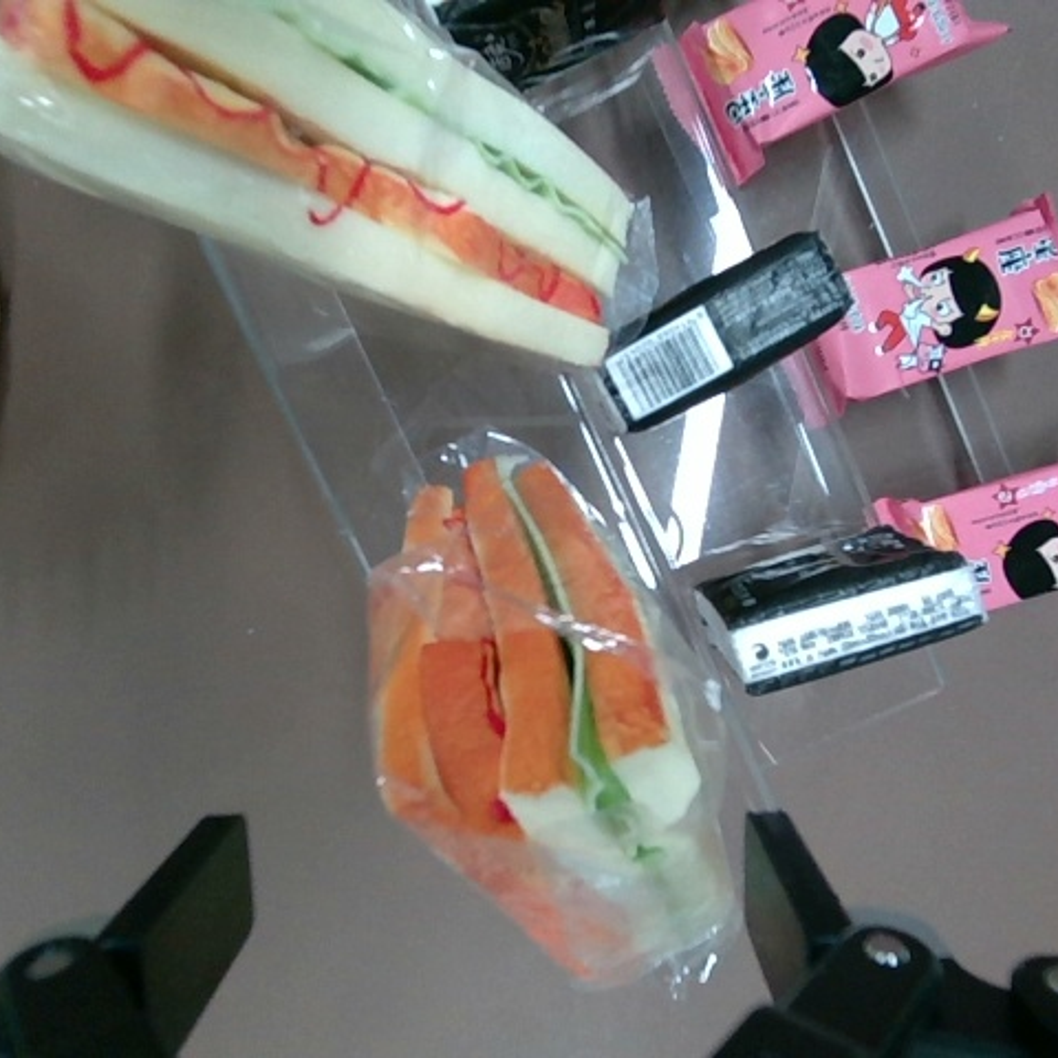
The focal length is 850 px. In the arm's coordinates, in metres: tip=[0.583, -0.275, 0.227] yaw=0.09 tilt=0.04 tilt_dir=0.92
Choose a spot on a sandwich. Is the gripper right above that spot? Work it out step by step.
Sandwich: pixel (536, 759)
Where the gripper would land: (505, 822)
Offset right in the picture ≈ 0.006 m
Offset up in the picture ≈ 0.018 m
Picture right, in the arm's axes = (cos(yaw), sin(yaw)) = (cos(0.09), sin(0.09)) = (0.996, 0.090)
Picture up, in the arm's axes = (-sin(yaw), cos(yaw)) = (-0.090, 0.996)
Move = offset right · picture right + offset up · picture up = 0.006 · (0.996, 0.090) + 0.018 · (-0.090, 0.996) = (0.004, 0.018) m
Goal = tip + move = (0.583, -0.275) + (0.004, 0.018) = (0.587, -0.257) m
Length of the move = √(0.004² + 0.018²) = 0.018 m
Lined up (within 0.02 m)? 0.018 < 0.02, so yes
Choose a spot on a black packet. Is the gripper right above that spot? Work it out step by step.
Black packet: pixel (821, 611)
Where the gripper would land: (505, 822)
Offset right in the picture ≈ 0.089 m
Offset up in the picture ≈ 0.017 m
Picture right, in the arm's axes = (cos(yaw), sin(yaw)) = (cos(0.09), sin(0.09)) = (0.996, 0.090)
Picture up, in the arm's axes = (-sin(yaw), cos(yaw)) = (-0.090, 0.996)
Move = offset right · picture right + offset up · picture up = 0.089 · (0.996, 0.090) + 0.017 · (-0.090, 0.996) = (0.087, 0.025) m
Goal = tip + move = (0.583, -0.275) + (0.087, 0.025) = (0.670, -0.250) m
Length of the move = √(0.087² + 0.025²) = 0.091 m
Lined up (within 0.02 m)? 0.091 ≥ 0.02, so no
